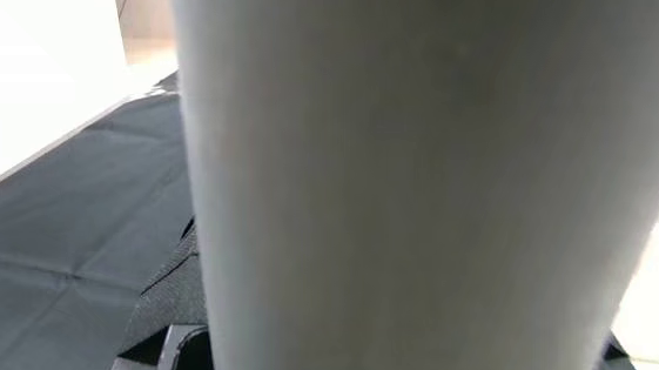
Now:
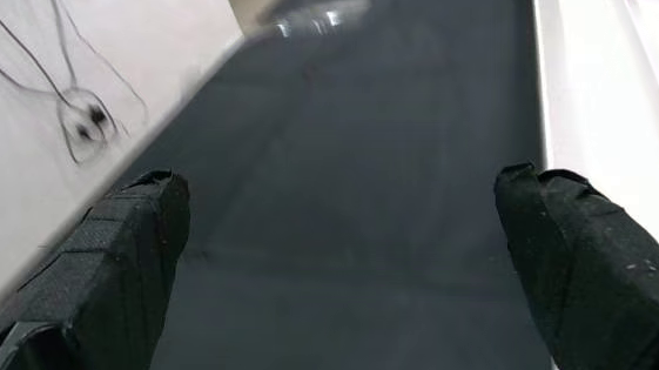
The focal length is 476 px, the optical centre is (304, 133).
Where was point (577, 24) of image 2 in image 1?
hidden
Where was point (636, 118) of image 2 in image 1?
hidden
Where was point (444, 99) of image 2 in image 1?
hidden
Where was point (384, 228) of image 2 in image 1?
hidden
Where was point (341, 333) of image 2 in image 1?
hidden
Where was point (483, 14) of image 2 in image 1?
hidden
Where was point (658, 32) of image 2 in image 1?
hidden
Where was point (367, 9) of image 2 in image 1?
hidden
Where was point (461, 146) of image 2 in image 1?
hidden
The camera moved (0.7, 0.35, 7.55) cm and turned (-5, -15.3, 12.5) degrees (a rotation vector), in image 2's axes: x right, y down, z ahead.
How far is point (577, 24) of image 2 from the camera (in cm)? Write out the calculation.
Same point in image 1: hidden, so can't triangulate
Depth ≈ 32.2 cm
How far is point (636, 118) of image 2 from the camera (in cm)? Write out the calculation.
Same point in image 1: hidden, so can't triangulate
Depth ≈ 23.6 cm
